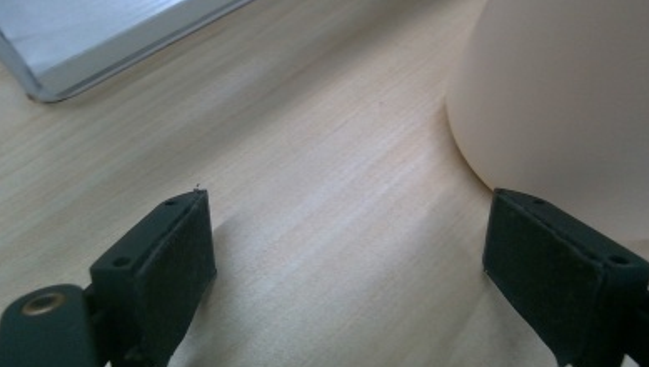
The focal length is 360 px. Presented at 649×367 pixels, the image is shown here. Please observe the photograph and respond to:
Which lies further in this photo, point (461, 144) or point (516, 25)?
point (461, 144)

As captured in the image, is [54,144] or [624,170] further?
[54,144]

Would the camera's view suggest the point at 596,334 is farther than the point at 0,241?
No

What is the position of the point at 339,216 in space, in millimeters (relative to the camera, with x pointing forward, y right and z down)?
(111, 4, 10)

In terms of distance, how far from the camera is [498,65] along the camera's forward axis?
92 mm

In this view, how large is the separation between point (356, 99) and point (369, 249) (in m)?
0.056

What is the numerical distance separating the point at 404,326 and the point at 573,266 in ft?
0.152

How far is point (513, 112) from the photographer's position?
92mm

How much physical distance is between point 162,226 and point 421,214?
0.075m

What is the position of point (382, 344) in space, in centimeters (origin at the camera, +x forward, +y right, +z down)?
(9.6, 1.5, 4.3)

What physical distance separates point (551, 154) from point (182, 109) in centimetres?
11.3

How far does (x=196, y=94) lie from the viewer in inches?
5.10

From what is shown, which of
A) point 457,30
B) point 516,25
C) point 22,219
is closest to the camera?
point 516,25

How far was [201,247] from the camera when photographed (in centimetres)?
8.1

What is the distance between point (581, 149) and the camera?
0.272 ft

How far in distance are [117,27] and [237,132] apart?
5.5 centimetres

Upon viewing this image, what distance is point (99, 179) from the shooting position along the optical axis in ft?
0.367

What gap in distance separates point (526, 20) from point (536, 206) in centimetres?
4.1

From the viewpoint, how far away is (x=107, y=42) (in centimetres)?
11.9

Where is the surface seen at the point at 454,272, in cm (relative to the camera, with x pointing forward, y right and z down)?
(10.6, 3.8, 2.6)

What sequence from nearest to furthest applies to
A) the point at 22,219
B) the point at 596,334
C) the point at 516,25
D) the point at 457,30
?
the point at 596,334, the point at 516,25, the point at 22,219, the point at 457,30

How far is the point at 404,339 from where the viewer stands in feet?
0.317

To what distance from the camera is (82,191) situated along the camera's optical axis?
11.0 cm
